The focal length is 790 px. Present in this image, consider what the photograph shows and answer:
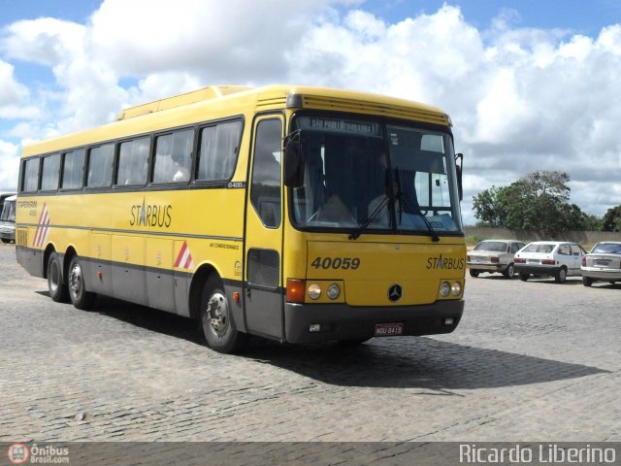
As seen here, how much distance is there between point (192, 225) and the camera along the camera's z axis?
35.3ft

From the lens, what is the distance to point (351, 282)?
8750 mm

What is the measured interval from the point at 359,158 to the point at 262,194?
121 cm

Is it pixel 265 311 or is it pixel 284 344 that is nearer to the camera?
pixel 265 311

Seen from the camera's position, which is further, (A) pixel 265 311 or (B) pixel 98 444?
(A) pixel 265 311

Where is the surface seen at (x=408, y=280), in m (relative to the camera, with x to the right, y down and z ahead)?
(1.15, 0.55, 9.19)

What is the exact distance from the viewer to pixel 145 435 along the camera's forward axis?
20.6ft

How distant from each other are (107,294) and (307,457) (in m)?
8.56

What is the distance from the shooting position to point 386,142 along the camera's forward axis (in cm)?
934

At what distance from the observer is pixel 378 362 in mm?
9977

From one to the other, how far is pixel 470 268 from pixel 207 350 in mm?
23495

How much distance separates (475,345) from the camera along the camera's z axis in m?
11.7

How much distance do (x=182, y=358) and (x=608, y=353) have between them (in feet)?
19.7

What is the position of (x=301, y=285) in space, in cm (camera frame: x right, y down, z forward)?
(-10, 57, 852)

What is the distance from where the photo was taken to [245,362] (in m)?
9.59

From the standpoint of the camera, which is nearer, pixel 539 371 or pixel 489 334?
pixel 539 371

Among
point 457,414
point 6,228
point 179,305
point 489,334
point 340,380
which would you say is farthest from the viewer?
point 6,228

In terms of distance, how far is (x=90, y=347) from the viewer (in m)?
10.5

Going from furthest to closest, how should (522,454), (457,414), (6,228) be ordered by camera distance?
(6,228), (457,414), (522,454)

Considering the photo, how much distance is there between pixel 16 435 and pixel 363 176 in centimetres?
463

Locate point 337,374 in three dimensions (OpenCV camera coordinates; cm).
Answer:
(31, 163, 912)

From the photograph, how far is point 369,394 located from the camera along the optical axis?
26.3 feet

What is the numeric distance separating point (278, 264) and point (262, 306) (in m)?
0.62
